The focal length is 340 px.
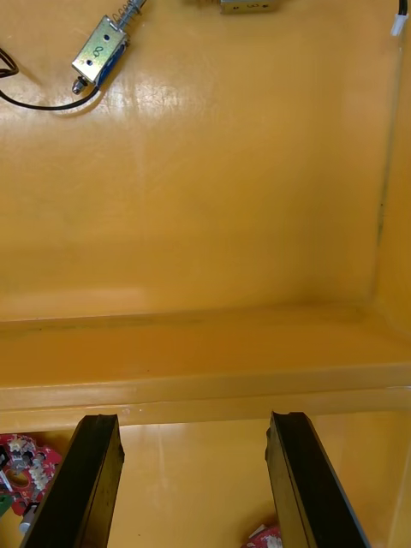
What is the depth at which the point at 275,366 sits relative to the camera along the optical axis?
17.6cm

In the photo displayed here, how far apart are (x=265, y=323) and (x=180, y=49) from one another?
6.61 inches

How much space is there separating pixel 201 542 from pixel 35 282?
279 mm

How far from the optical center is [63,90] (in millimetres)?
187

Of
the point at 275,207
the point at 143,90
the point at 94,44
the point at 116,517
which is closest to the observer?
the point at 94,44

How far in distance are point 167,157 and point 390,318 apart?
0.171m

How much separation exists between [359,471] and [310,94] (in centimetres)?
26.6

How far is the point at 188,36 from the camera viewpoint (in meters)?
0.181

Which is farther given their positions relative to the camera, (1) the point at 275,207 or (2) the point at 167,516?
(2) the point at 167,516

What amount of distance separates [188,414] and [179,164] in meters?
0.143

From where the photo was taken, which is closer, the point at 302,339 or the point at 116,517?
the point at 302,339

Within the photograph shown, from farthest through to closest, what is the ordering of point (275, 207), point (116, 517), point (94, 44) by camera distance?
point (116, 517) → point (275, 207) → point (94, 44)

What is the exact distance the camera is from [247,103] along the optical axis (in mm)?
192

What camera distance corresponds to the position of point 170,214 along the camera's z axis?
0.693 ft

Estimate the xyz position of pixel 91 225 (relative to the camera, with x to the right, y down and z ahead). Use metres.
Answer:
(-0.067, -0.025, 0.212)

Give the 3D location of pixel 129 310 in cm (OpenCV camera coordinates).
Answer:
(-4.6, 3.1, 23.1)

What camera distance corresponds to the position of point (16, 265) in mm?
219

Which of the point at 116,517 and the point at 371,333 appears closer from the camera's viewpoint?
the point at 371,333

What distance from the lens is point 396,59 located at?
0.187m

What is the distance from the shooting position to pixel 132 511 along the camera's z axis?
0.954 ft

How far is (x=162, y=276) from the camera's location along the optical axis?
224 millimetres

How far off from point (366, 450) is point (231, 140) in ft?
0.762

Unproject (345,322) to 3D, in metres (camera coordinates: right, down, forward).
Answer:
(0.094, 0.036, 0.213)
